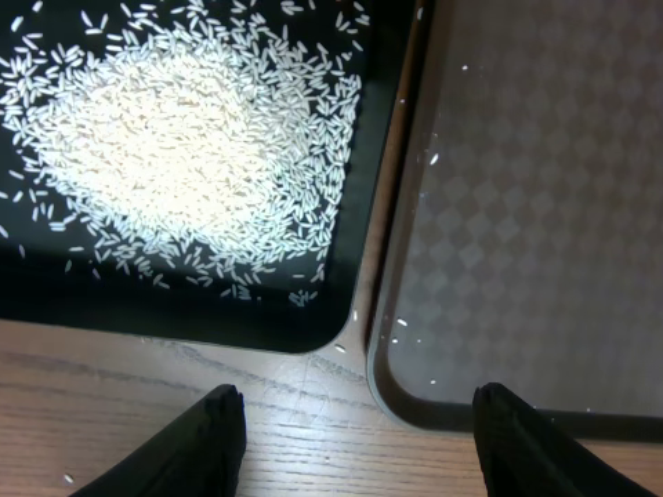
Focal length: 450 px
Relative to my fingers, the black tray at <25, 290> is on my left.
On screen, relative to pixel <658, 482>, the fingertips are higher.
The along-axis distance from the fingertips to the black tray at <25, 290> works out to 4.4 in.
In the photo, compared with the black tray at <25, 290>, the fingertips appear lower.
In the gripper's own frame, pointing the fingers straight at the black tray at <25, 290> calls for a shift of 6.2 in to the left and 1.6 in down.
